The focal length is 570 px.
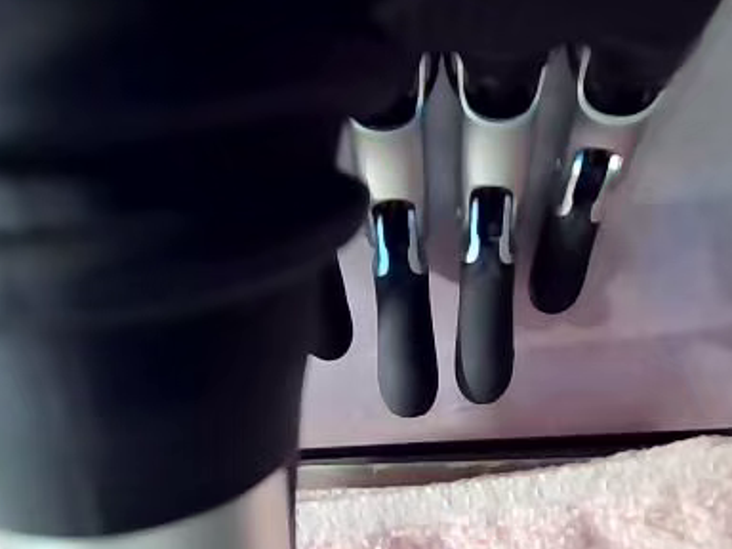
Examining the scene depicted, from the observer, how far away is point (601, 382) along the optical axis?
13.9cm

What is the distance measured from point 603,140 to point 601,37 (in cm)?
3.4

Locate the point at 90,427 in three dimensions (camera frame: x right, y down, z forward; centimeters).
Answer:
(-2.3, 1.3, 5.1)

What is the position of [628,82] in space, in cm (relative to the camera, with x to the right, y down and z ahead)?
(4.3, -3.1, 9.7)

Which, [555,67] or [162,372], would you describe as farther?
[555,67]

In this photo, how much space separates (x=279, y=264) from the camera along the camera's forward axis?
2.19 inches

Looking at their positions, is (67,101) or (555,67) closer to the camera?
(67,101)

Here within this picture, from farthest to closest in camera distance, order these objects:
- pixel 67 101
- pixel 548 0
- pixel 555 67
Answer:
pixel 555 67, pixel 548 0, pixel 67 101

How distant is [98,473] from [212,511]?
1.1 centimetres

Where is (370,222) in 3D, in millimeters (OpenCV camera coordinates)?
(1, -11, 125)

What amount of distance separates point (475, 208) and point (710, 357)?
0.237 ft

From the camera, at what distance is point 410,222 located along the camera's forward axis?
4.88 inches

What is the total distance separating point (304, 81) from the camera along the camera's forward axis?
0.054m

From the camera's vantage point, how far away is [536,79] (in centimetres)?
10.6

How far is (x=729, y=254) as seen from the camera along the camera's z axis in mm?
119

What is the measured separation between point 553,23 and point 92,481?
0.071m

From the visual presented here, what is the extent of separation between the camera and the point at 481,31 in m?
0.071

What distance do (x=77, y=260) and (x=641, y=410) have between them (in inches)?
5.45

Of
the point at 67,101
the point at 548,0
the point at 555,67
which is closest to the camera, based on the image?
the point at 67,101

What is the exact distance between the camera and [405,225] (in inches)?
4.87

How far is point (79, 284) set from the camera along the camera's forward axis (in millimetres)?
48

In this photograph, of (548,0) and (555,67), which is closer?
(548,0)

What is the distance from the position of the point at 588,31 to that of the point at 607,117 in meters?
0.033
